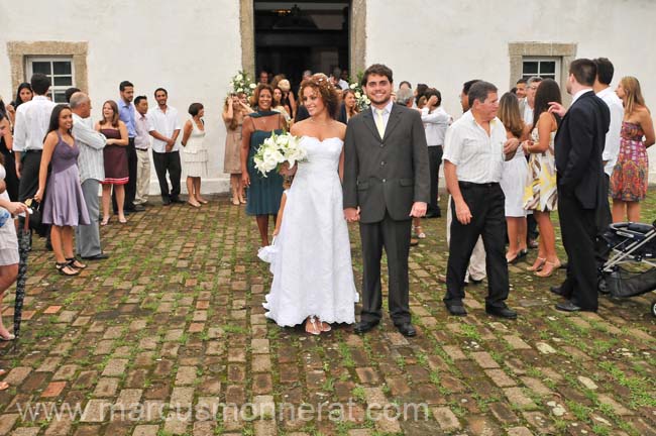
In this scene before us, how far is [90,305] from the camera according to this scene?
6.24 meters

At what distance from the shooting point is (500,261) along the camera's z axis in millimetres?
5766

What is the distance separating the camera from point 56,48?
41.2ft

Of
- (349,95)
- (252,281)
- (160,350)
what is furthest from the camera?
(349,95)

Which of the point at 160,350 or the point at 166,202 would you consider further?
the point at 166,202

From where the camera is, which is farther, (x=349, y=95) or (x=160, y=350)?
(x=349, y=95)

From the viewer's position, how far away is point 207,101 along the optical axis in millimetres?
13109

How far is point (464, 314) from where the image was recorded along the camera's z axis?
5.86 metres

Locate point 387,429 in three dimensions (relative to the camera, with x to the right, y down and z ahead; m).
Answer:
(0.35, 1.25, 3.79)

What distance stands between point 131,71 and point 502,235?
9476 millimetres

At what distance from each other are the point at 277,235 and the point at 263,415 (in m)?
2.31

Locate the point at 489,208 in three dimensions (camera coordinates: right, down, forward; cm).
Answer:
(145, -9, 570)

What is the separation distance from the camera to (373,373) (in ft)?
15.0

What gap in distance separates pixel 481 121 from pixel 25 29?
406 inches

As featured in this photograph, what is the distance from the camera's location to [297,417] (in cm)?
394

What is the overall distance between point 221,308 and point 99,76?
8.36 meters

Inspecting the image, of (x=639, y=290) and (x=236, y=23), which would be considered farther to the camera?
(x=236, y=23)

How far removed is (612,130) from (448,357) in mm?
3564

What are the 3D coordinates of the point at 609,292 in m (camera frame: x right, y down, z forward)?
(2.78, 0.73, 6.32)

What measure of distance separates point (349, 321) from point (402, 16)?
31.3 feet

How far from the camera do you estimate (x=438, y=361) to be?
4.79 metres

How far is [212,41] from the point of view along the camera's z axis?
13.0 m

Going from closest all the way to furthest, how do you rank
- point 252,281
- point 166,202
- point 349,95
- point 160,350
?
1. point 160,350
2. point 252,281
3. point 349,95
4. point 166,202
